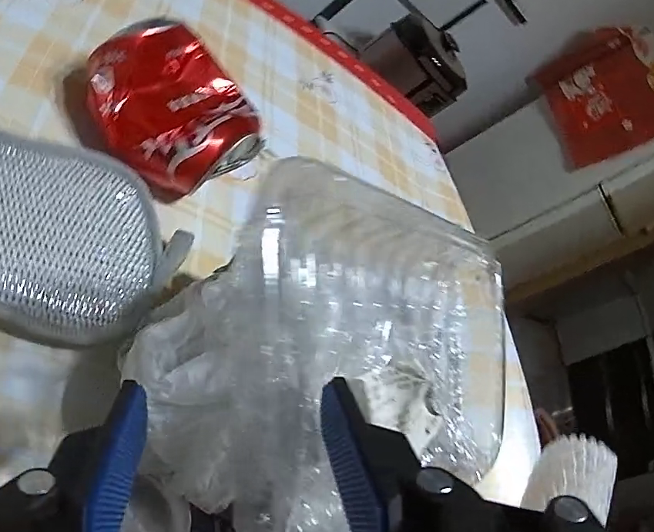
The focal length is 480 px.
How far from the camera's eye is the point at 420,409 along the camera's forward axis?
17.2 cm

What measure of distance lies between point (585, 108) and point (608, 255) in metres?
0.651

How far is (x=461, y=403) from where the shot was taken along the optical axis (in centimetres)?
20.1

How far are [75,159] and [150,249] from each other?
5.6 centimetres

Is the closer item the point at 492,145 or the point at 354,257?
the point at 354,257

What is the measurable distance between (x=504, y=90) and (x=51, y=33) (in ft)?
6.168

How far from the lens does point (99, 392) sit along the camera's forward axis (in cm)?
18.3

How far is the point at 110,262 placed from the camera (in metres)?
0.191

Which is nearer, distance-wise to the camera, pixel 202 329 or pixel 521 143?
pixel 202 329

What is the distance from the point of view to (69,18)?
0.808ft

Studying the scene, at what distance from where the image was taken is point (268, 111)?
35.8cm

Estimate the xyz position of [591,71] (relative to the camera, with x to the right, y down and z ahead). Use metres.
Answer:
(1.009, -0.700, 1.452)

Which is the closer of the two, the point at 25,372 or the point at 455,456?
the point at 25,372

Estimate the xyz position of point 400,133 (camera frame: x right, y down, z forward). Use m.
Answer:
(0.089, -0.152, 0.530)

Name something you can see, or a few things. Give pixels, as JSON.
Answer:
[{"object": "clear plastic tray", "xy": [360, 282]}]

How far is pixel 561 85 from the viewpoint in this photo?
153.6 centimetres

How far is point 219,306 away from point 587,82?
1777 mm

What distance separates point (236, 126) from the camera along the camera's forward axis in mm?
239
